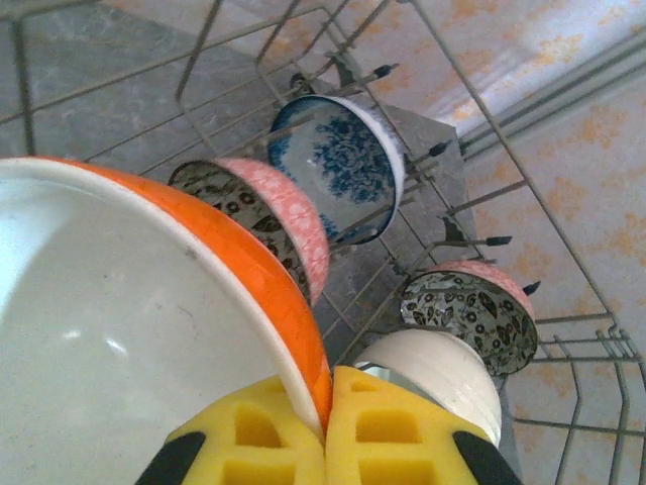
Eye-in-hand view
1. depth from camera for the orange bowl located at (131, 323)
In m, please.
0.124 m, roughly.
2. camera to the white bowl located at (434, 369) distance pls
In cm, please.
I'd estimate 25.2 cm.
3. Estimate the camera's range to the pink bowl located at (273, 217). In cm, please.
The camera is 19.1 cm from the pink bowl located at (273, 217).
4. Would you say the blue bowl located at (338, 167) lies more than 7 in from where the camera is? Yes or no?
Yes
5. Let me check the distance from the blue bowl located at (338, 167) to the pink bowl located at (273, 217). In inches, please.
About 6.1 in, straight-line.
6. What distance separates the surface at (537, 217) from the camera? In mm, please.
Estimated at 535 mm.
